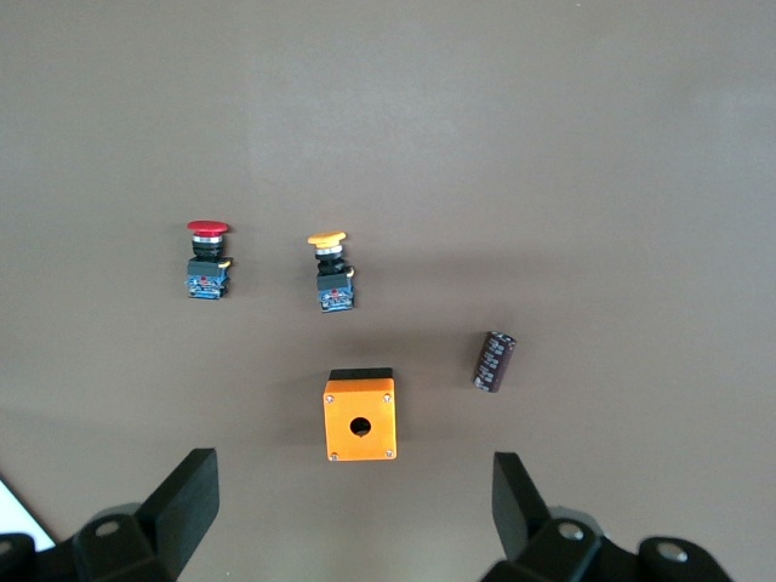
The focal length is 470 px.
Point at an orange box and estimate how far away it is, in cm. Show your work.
Location: (359, 397)
Endpoints: (357, 369), (361, 459)
Apparent size = √((361 - 357)² + (459 - 369)²) = 90 px
Actual size ≈ 9.7 cm
Distance from the camera = focal length · actual size / apparent size = 470 · 9.7 / 90 = 50.7 cm
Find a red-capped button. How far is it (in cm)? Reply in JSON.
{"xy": [203, 227], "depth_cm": 46.9}
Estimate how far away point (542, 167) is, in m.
0.481
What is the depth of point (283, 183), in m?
0.483
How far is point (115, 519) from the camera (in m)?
0.112
